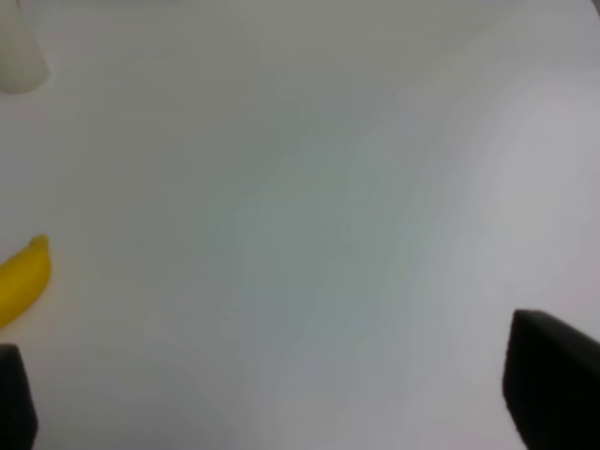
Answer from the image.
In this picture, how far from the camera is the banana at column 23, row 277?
Around 39.8 centimeters
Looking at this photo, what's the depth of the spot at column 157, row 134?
Around 49.8 centimeters
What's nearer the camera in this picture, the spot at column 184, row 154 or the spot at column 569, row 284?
The spot at column 569, row 284
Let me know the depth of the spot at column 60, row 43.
Around 56.3 centimeters
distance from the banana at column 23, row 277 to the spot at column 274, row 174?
Around 19.9 centimeters
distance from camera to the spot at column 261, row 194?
Around 46.2 centimeters
